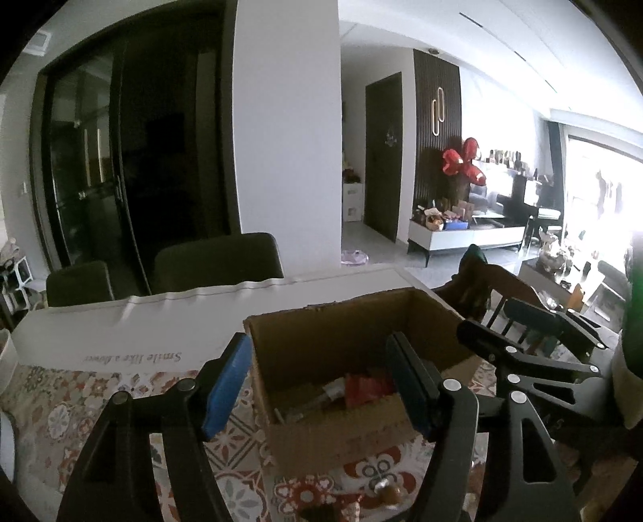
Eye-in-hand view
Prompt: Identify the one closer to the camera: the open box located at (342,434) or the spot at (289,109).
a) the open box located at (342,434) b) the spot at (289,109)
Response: a

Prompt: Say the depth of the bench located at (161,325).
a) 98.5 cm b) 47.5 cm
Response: b

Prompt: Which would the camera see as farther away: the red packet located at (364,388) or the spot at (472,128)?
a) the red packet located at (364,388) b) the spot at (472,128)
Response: b

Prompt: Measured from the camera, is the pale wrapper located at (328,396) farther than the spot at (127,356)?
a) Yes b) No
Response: b

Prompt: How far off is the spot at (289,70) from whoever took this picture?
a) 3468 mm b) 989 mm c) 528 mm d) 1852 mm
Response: b

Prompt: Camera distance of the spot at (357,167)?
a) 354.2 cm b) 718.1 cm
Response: a

